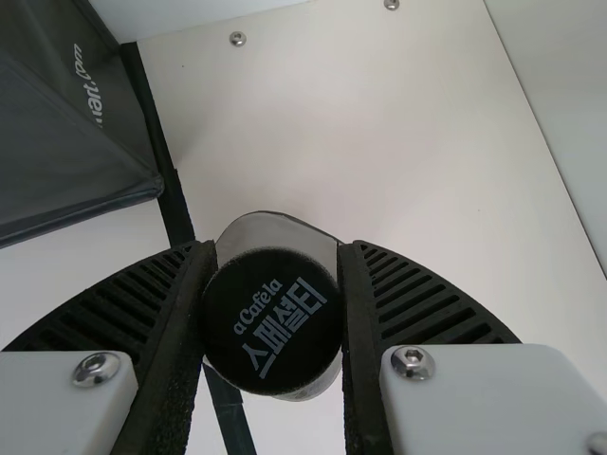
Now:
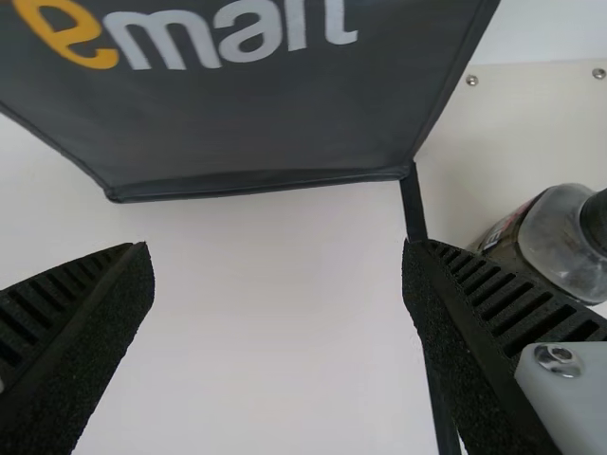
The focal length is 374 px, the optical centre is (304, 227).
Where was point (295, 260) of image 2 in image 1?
hidden
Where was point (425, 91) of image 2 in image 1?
[23, 118]
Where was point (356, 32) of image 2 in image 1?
out of view
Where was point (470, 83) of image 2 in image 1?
[237, 43]
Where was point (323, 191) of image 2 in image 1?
[57, 237]
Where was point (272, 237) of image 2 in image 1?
out of view
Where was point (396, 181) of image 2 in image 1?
[155, 200]
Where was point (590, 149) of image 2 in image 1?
[390, 104]
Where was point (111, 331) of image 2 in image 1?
on the gripper
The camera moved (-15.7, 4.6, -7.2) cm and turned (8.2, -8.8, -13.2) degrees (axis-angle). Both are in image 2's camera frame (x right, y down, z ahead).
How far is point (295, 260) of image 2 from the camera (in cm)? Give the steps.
Same point in image 1: hidden, so can't triangulate
Depth by eye ≈ 34.3 cm
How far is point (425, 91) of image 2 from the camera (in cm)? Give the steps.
Same point in image 1: (23, 118)
Lens distortion: small
With the camera's turn undone = (23, 118) rotated by (-8.2, 8.8, 13.2) degrees = (134, 134)
Parallax in x = 134 - 425 = -291 px
Pixels from centre = 134 - 304 = -170 px
Depth = (focal length · move right - pixels from centre · move ahead) / parallax = (374 · (-15.7) - (-170) · (-7.2)) / (-291) = (-5871.8 - 1224) / (-291) = -7095.8 / (-291) = 24.4 cm
